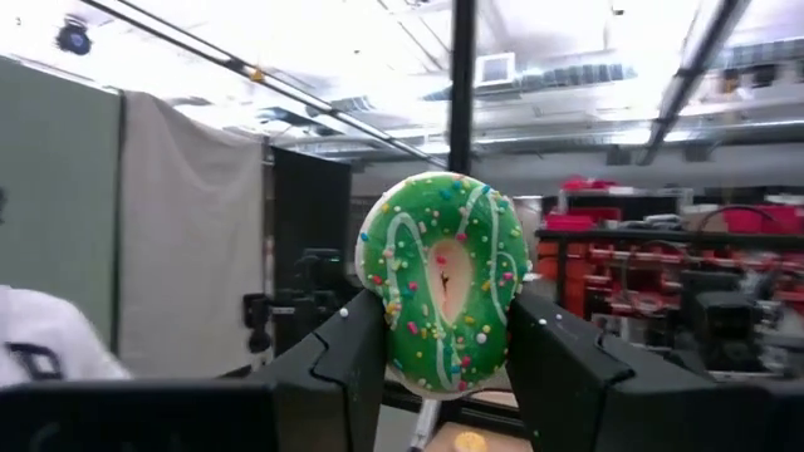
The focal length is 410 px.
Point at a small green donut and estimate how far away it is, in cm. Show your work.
Pixel: (442, 263)
Opposite edges: (414, 176), (484, 380)
Span in the image = √((484 - 414)² + (380 - 176)²) = 216 px
Physical span ≈ 4.8 cm
Distance from the camera = focal length × physical span / span in the image = 410 × 4.8 / 216 = 9.1 cm
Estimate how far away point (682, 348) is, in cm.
51.2
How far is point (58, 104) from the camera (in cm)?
203.3
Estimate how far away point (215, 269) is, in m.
2.571
